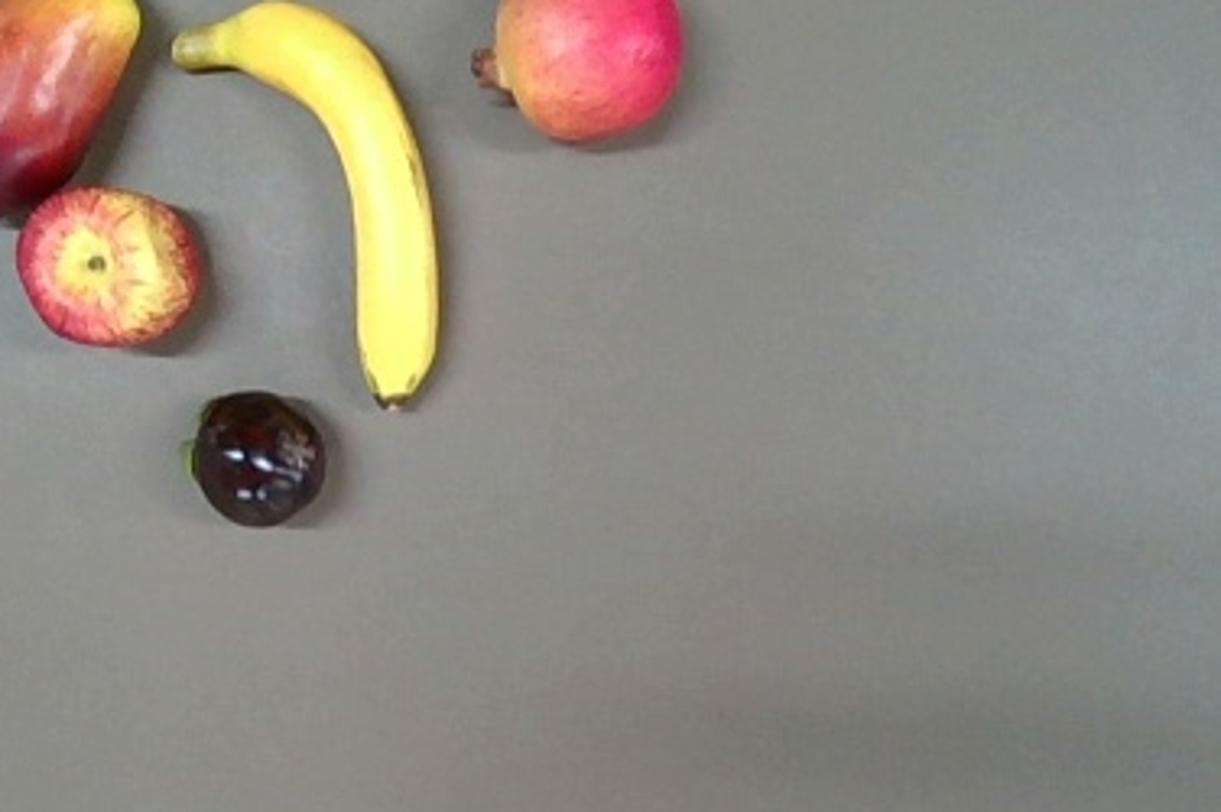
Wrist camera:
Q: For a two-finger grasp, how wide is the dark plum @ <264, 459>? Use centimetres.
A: 6.1
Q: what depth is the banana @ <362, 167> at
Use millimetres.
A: 543
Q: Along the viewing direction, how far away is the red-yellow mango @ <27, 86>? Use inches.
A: 20.9
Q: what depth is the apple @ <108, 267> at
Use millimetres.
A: 531
